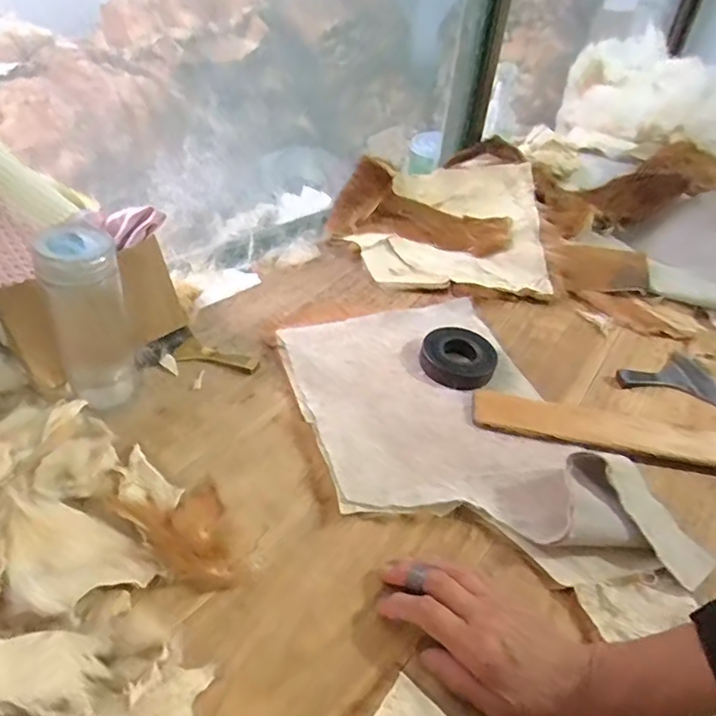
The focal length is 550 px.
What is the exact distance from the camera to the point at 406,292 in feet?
2.562

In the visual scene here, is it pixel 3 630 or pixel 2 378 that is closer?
pixel 3 630

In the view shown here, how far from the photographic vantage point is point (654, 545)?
1.538 ft

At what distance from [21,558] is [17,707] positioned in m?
0.129

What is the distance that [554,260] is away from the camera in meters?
0.828

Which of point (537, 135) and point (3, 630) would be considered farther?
point (537, 135)

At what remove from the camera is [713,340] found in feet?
2.514

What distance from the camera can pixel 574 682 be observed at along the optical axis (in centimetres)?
35.3

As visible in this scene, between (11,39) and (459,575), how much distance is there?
237.6 centimetres

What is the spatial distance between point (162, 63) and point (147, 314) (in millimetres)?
2283

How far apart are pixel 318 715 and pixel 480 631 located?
12.3cm

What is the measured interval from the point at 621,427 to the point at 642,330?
0.808 feet

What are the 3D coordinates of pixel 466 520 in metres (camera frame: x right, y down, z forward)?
(0.098, 0.146, 0.493)

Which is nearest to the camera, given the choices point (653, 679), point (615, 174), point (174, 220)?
point (653, 679)

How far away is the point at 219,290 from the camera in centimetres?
74.4

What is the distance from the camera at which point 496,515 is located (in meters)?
0.491

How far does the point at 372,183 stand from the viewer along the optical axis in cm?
83.9

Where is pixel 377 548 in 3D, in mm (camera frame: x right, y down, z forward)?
(17, 163, 467)

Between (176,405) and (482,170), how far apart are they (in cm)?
66.9

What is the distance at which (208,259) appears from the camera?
755mm

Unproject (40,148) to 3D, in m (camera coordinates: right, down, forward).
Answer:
(-1.001, -0.662, 1.726)

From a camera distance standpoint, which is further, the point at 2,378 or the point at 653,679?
the point at 2,378

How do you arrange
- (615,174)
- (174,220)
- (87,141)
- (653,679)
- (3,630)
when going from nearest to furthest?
(653,679) < (3,630) < (174,220) < (615,174) < (87,141)
